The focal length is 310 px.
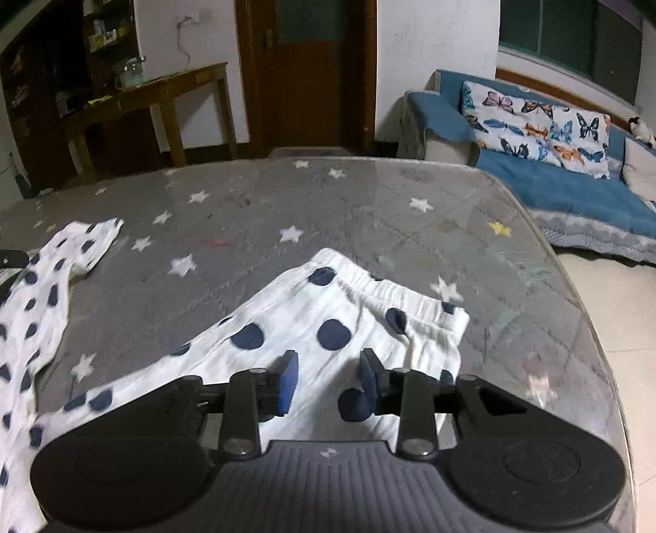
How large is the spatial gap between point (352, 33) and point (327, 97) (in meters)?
0.54

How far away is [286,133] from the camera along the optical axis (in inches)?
82.88

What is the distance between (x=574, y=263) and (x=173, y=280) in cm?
172.4

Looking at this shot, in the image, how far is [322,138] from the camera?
2118 mm

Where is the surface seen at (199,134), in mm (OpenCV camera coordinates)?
(-961, -1130, 1948)

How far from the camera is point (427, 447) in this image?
5.6 cm

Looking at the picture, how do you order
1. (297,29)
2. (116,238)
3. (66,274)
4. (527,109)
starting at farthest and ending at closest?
(297,29)
(527,109)
(116,238)
(66,274)

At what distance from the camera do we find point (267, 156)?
209.5 centimetres

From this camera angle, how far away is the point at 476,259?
0.23 m

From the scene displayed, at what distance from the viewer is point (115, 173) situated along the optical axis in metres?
2.20

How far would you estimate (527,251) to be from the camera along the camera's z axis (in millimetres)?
242

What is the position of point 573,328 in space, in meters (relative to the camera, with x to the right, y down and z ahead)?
(0.191, 0.034, 0.178)

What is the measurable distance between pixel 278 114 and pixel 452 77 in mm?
1264

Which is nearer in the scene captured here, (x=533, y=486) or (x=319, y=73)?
(x=533, y=486)

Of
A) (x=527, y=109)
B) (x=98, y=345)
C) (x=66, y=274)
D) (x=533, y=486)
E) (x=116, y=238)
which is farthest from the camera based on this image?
(x=527, y=109)

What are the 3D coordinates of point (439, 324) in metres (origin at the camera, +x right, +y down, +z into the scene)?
(0.062, 0.022, 0.161)

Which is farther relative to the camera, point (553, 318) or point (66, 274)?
point (66, 274)

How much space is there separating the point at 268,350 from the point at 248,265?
0.357 ft

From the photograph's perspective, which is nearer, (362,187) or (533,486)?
(533,486)

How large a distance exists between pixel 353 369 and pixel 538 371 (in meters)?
0.13

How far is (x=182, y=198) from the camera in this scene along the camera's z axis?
12.80 inches

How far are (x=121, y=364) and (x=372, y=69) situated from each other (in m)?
1.97

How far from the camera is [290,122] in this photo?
6.699 ft
